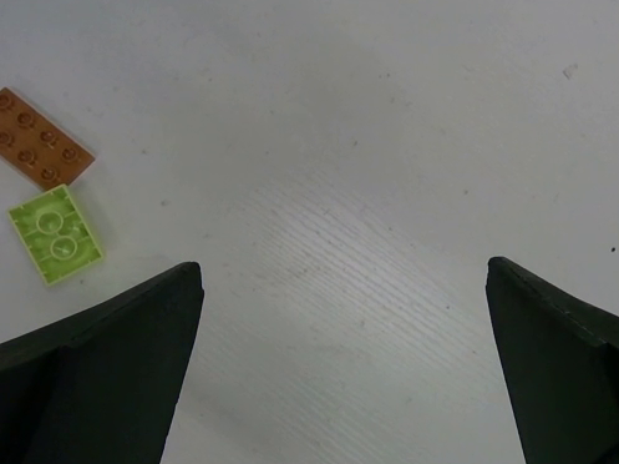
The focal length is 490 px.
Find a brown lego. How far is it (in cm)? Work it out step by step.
Location: (5, 125)
Endpoints: (11, 163), (46, 119)
Size in pixels = √((46 − 11)² + (163 − 119)²) = 56 px
Actual size ≈ 3.1 cm
Depth = focal length × actual size ÷ size in pixels = 490 × 3.1 ÷ 56 = 27.1 cm
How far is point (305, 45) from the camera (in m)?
0.35
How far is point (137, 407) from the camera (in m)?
0.11
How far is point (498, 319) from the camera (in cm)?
13.5
